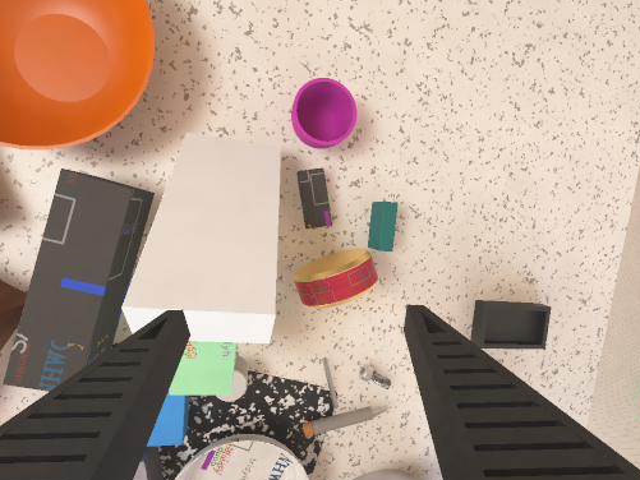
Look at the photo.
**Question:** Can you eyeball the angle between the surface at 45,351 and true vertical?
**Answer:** Roughly 90 degrees

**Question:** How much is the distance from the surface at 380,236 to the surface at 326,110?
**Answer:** Roughly 15 cm

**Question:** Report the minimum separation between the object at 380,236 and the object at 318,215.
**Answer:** Roughly 5 cm

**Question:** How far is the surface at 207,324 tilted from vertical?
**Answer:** Roughly 46 degrees

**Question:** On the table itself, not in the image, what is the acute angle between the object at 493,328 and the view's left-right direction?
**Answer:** Roughly 6 degrees

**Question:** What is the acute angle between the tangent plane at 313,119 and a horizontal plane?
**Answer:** Roughly 0 degrees

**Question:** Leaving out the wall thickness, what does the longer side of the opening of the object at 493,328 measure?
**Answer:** Roughly 9 cm

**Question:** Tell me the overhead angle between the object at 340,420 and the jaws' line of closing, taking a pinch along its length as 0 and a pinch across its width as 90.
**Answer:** Roughly 7 degrees

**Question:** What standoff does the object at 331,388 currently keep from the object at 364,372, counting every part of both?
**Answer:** Roughly 3 cm

